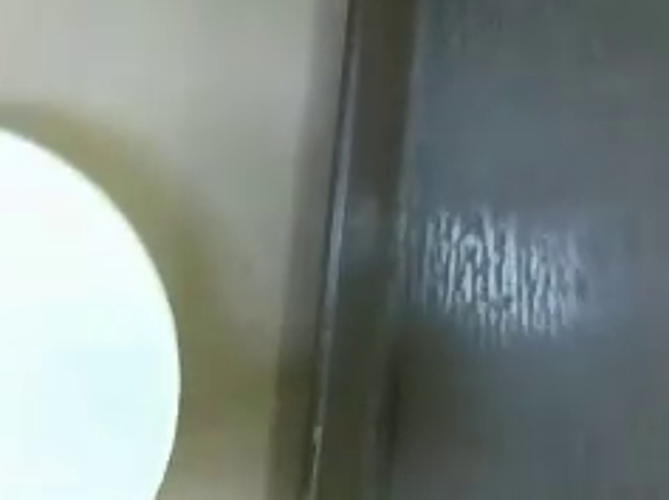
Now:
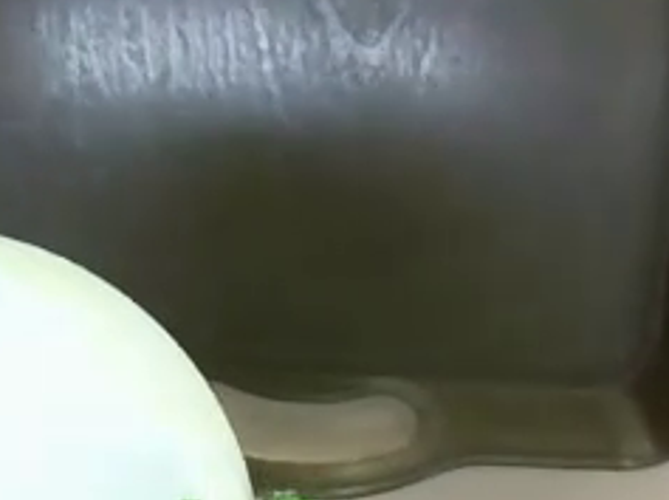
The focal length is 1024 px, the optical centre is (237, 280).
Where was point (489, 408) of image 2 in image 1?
out of view
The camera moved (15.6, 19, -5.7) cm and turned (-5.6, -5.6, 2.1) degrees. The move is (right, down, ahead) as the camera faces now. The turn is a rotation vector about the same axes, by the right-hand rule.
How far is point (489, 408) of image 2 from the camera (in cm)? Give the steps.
In image 1: out of view, so can't triangulate
Depth by eye ≈ 34.2 cm
